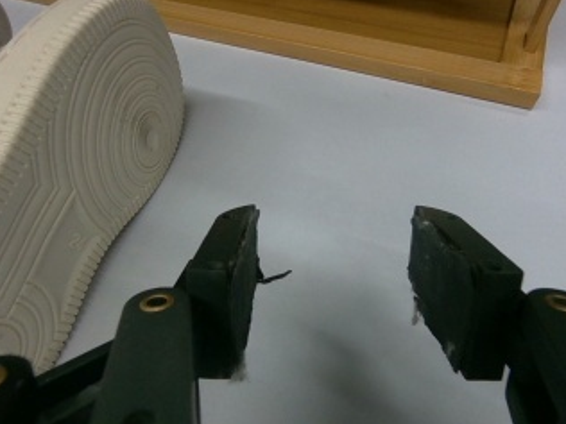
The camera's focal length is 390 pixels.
- Quick one: the point at (156, 110) nearer the lens than the point at (72, 31)?
1) Yes 2) No
- 2
- Quick one: the point at (559, 197) nearer the lens than the point at (418, 124)?
1) No 2) Yes
- 2
- Quick one: the point at (565, 169) nearer the lens than the point at (6, 317)?
1) No 2) Yes
- 1
